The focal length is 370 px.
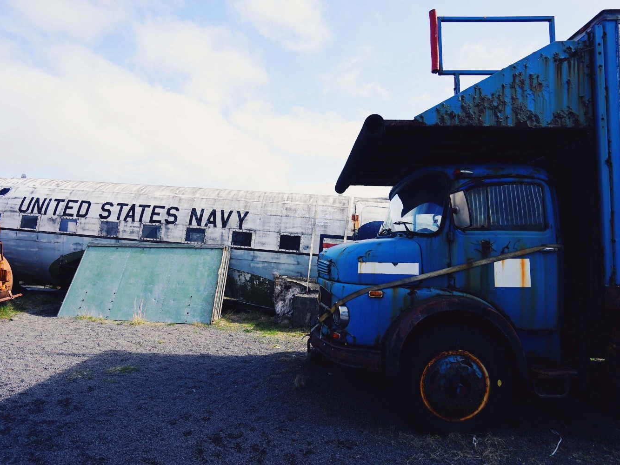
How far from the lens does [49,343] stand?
676 centimetres

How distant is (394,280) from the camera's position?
398 centimetres

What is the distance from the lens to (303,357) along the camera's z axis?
254 inches

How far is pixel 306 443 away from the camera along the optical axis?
140 inches

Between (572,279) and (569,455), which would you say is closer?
(569,455)

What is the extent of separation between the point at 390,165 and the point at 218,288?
6409 mm

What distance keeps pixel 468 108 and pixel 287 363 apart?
4536mm

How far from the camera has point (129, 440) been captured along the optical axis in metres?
3.41

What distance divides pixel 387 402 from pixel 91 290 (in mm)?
8795

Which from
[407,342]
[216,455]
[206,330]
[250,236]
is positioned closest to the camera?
[216,455]

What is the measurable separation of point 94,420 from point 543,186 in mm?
5423

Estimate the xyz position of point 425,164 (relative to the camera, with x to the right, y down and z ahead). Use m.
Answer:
(1.60, -0.95, 5.21)

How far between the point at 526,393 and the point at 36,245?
1352 cm

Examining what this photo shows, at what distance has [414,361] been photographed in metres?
3.71

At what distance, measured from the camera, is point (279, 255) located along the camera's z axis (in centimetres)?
1116

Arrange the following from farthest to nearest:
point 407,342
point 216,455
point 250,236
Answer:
point 250,236 > point 407,342 > point 216,455

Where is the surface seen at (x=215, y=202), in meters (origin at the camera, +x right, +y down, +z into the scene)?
(-3.06, -0.97, 11.85)

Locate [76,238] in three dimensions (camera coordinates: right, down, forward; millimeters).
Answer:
(-7431, 184, 11482)

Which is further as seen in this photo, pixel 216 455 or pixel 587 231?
pixel 587 231

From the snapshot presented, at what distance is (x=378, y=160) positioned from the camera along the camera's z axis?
17.1 feet

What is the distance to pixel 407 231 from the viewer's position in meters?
4.31

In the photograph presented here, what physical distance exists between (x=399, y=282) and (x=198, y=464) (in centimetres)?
251
